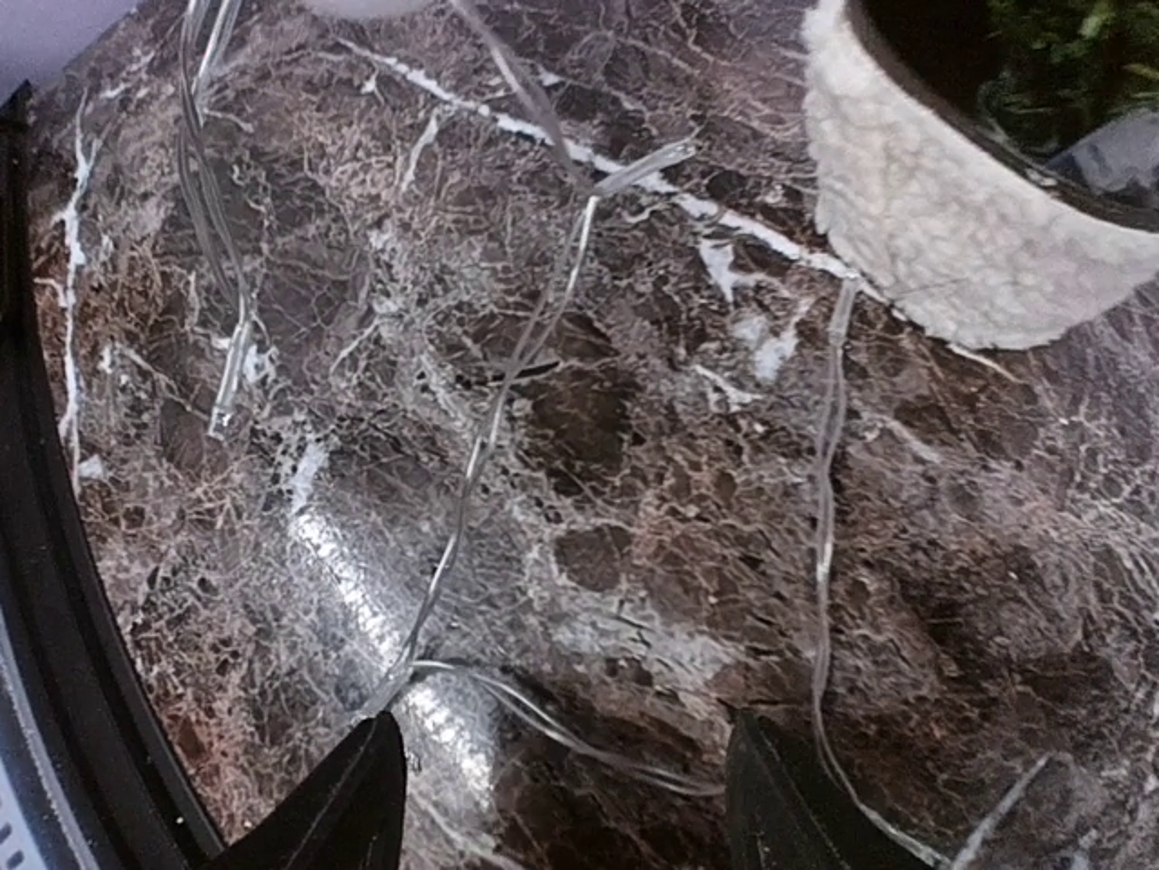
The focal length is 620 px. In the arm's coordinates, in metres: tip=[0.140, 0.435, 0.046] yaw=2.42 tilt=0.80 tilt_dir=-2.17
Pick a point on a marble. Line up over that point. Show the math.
Marble: pixel (634, 580)
Where the gripper would land: (585, 726)
Error right in the image ~ 0.011 m
Error up in the image ~ 0.033 m
Image right, in the arm's axes = (cos(yaw), sin(yaw)) = (cos(2.42), sin(2.42)) = (-0.751, 0.661)
Image up, in the arm's axes = (-sin(yaw), cos(yaw)) = (-0.661, -0.751)
Move = error right * image right + error up * image up = 0.011 * (-0.751, 0.661) + 0.033 * (-0.661, -0.751) = (-0.030, -0.018) m
Target = tip + move = (0.140, 0.435) + (-0.030, -0.018) = (0.110, 0.417) m
Distance to move = sqrt((-0.030)**2 + (-0.018)**2) = 0.035 m
Already lined up (within 0.02 m)? 0.035 >= 0.02, so no
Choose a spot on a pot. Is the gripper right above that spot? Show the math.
Pot: pixel (984, 245)
Where the gripper would land: (585, 726)
Error right in the image ~ 0.085 m
Error up in the image ~ 0.085 m
Image right, in the arm's axes = (cos(yaw), sin(yaw)) = (cos(2.42), sin(2.42)) = (-0.751, 0.661)
Image up, in the arm's axes = (-sin(yaw), cos(yaw)) = (-0.661, -0.751)
Move = error right * image right + error up * image up = 0.085 * (-0.751, 0.661) + 0.085 * (-0.661, -0.751) = (-0.120, -0.008) m
Target = tip + move = (0.140, 0.435) + (-0.120, -0.008) = (0.020, 0.427) m
Distance to move = sqrt((-0.120)**2 + (-0.008)**2) = 0.120 m
Lined up (within 0.02 m)? 0.120 >= 0.02, so no
